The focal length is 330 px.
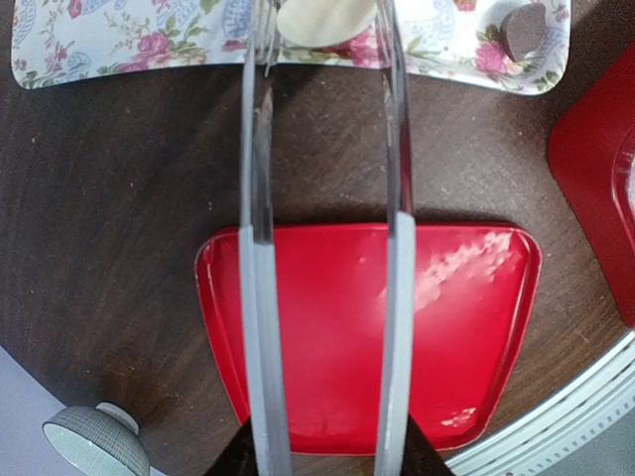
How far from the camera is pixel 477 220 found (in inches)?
6.25

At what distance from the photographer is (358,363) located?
20.0 cm

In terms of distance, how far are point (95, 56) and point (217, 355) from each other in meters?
0.191

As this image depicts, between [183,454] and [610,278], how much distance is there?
39.4 cm

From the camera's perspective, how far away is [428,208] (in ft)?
0.519

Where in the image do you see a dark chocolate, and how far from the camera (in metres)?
(523, 30), 0.106 metres

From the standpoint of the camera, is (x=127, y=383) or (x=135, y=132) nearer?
(x=135, y=132)

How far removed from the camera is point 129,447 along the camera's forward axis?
21.1 centimetres

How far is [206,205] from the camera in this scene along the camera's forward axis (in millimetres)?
165

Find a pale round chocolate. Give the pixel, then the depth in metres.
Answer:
[326,20], 0.109 metres

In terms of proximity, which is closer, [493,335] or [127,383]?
[493,335]

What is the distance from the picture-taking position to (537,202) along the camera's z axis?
0.498 ft

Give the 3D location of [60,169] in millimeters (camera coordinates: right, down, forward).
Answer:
(-167, -49, 161)

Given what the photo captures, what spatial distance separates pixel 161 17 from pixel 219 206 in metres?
0.103

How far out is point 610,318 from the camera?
0.584 feet

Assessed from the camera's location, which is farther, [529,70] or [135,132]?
[135,132]

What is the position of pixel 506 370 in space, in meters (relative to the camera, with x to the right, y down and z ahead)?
(0.119, 0.081, 0.189)

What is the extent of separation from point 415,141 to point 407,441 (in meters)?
0.124

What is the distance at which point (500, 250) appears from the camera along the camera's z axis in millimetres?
163
